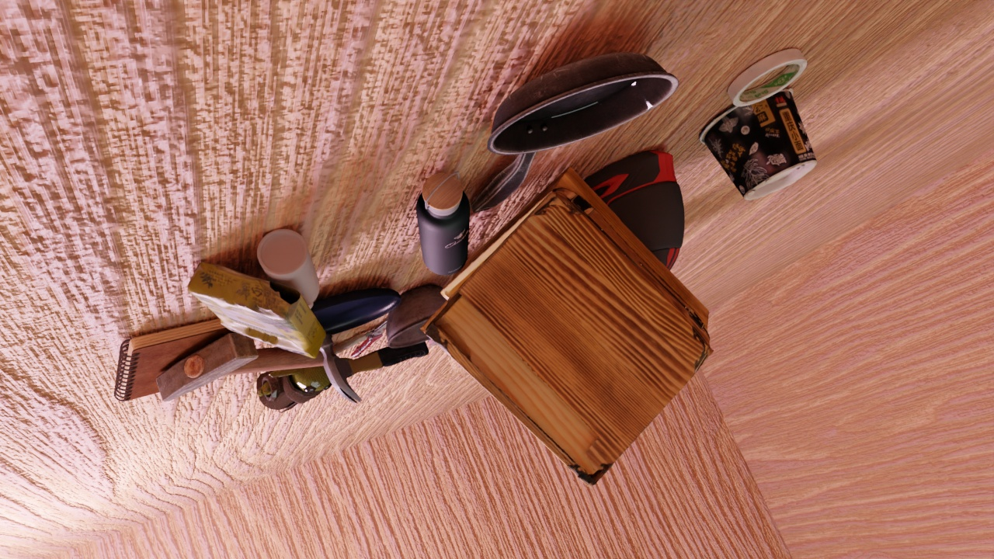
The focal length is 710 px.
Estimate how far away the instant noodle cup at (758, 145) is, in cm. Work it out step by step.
Opposite edges: (700, 141), (796, 105)
True size across the line of sight ≈ 14.2 cm
Apparent size = √((796 − 700)² + (141 − 105)²) = 103 px
Depth = focal length × true size ÷ apparent size = 710 × 14.2 ÷ 103 = 97.9 cm
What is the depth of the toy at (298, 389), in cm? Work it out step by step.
Opposite edges: (257, 394), (331, 385)
True size across the line of sight ≈ 13.1 cm
Apparent size = √((331 − 257)² + (394 − 385)²) = 75 px
Depth = focal length × true size ÷ apparent size = 710 × 13.1 ÷ 75 = 124.0 cm
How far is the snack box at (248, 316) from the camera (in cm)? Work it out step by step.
Opposite edges: (187, 285), (326, 332)
True size across the line of sight ≈ 17.0 cm
Apparent size = √((326 − 187)² + (332 − 285)²) = 147 px
Depth = focal length × true size ÷ apparent size = 710 × 17.0 ÷ 147 = 82.1 cm
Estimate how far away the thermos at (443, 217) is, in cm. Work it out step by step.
Opposite edges: (442, 172), (442, 276)
True size across the line of sight ≈ 12.2 cm
Apparent size = 276 − 172 = 104 px
Depth = focal length × true size ÷ apparent size = 710 × 12.2 ÷ 104 = 83.3 cm
